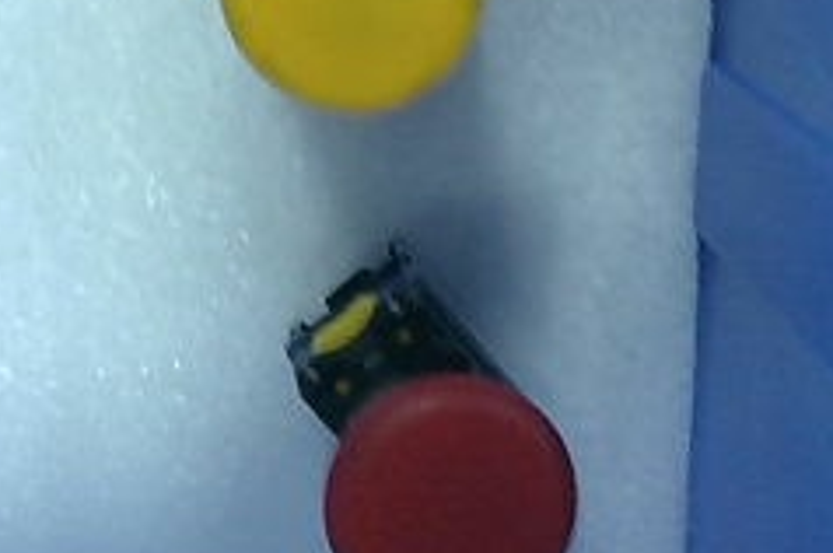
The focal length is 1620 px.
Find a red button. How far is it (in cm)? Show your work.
Pixel: (449, 505)
Edge pixels: (327, 500), (575, 500)
Span in the image = 575 - 327 = 248 px
Physical span ≈ 3.7 cm
Depth = focal length × physical span / span in the image = 1620 × 3.7 / 248 = 24.2 cm
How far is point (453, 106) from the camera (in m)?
0.310
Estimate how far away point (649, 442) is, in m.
0.321
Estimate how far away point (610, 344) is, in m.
0.318
